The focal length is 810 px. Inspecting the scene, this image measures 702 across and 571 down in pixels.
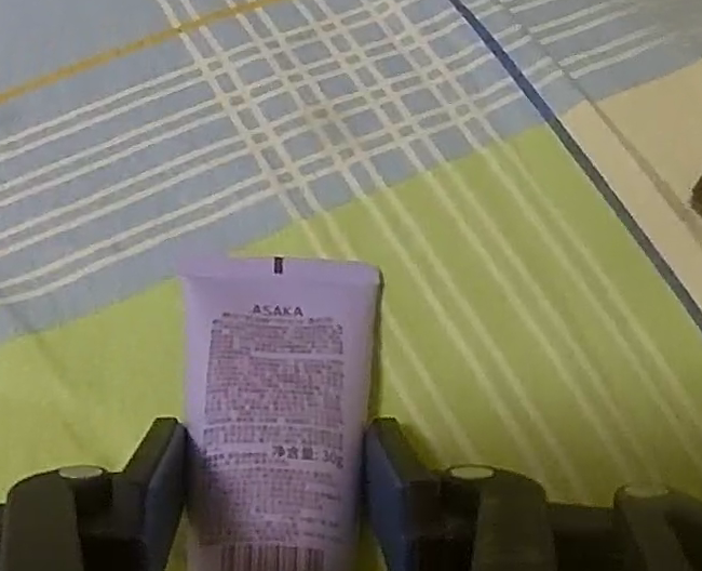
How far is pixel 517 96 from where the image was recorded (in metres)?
0.218

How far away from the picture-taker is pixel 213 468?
0.144 metres

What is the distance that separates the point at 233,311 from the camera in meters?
0.144

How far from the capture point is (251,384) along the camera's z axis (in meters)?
0.144

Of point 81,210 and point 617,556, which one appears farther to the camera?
point 81,210

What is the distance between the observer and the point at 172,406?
0.176 meters

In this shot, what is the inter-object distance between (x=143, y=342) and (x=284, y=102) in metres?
0.077

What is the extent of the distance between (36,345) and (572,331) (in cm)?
12.7

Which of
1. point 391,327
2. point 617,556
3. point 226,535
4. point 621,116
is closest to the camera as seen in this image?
point 617,556

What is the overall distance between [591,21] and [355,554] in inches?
6.76

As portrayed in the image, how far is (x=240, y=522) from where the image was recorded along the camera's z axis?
0.142 metres

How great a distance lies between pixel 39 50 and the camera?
220mm

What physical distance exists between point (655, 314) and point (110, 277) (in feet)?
0.438

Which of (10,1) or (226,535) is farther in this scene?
(10,1)

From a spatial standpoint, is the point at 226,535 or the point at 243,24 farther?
the point at 243,24

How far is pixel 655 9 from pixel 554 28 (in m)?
0.038

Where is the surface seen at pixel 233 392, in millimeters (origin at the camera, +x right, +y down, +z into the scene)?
(-21, 19, 144)

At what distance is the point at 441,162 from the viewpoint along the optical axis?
0.683 feet

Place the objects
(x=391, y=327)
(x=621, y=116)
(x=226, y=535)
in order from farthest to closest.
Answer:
(x=621, y=116) > (x=391, y=327) > (x=226, y=535)

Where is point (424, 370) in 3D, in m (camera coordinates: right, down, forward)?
(0.017, 0.019, 0.183)

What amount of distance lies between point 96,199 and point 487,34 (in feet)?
0.394

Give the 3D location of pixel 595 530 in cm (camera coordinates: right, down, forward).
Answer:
(3.2, 3.2, 9.9)

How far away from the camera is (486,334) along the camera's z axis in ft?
0.614
